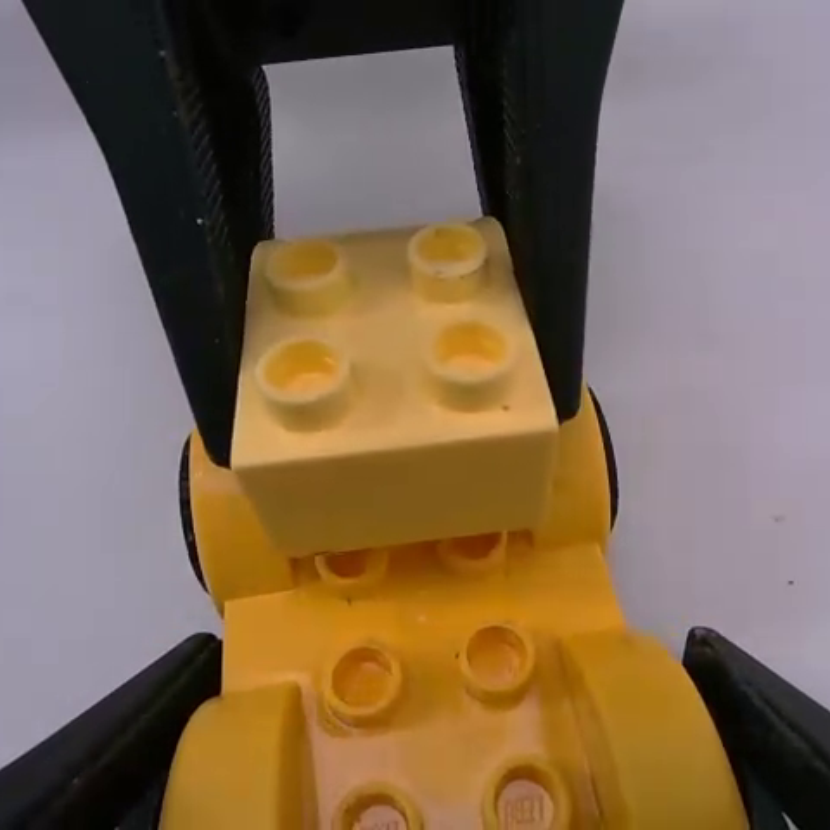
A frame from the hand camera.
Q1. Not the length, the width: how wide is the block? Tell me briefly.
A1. To grasp the block, the gripper must open about 32 millimeters.

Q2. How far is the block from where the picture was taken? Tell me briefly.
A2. Along the camera's viewing axis, the block is 73 millimeters out.

